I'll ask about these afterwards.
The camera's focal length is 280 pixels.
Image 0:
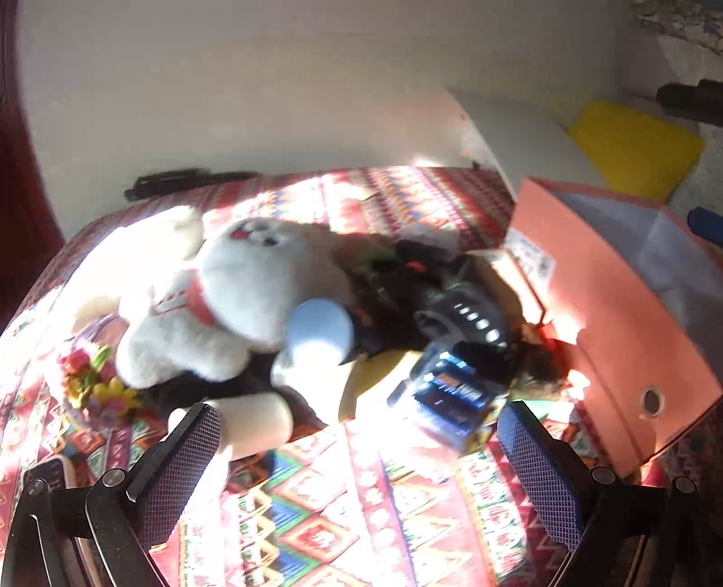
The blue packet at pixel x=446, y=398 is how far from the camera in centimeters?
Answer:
19.7 cm
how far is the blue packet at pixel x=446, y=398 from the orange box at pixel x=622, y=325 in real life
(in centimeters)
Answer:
15.1 cm
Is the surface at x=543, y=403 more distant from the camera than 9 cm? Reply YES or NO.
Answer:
YES
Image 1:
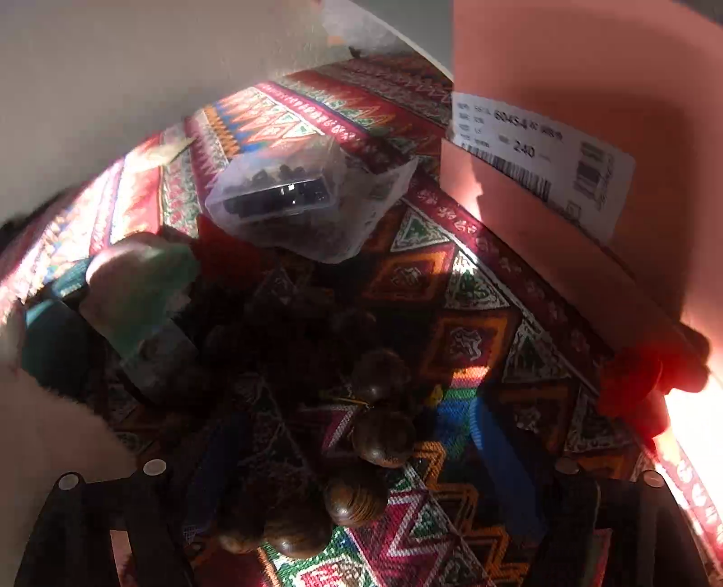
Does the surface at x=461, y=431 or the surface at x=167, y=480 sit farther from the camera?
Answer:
the surface at x=461, y=431
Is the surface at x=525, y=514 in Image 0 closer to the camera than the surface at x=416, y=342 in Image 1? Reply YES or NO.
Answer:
NO
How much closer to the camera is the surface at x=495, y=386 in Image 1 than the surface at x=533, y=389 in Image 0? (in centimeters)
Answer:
10.0 cm
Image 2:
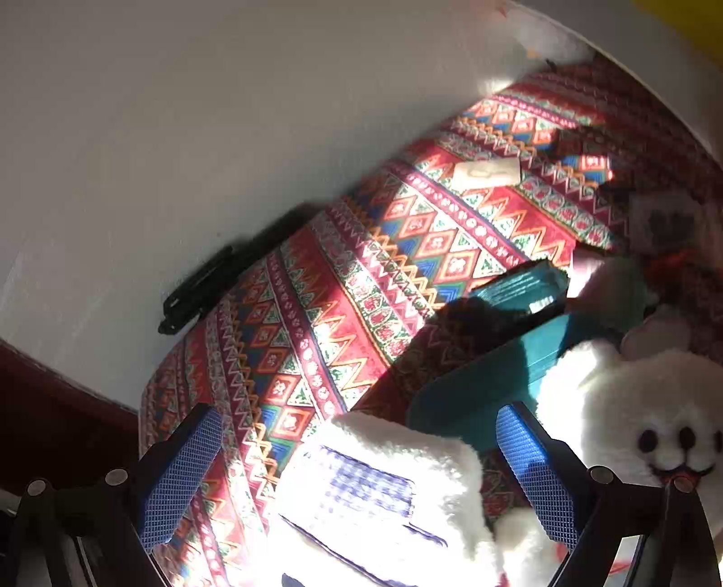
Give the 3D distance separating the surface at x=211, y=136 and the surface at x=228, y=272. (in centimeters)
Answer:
24.1 cm
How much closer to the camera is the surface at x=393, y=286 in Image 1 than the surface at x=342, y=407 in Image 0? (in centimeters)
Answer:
5.7 cm
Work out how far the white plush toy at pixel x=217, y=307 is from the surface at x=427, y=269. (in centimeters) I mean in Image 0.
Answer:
19.3 cm
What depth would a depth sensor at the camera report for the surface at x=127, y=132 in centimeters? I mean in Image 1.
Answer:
37.8 cm
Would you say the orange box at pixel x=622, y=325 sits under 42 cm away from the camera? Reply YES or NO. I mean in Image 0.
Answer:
YES
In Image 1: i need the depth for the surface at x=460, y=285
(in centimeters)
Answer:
14.2 cm
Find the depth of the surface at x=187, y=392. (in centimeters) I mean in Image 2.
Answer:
43.8 cm
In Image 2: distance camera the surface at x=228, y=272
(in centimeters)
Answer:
52.6 cm
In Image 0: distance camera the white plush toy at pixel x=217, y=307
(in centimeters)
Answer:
21.1 cm
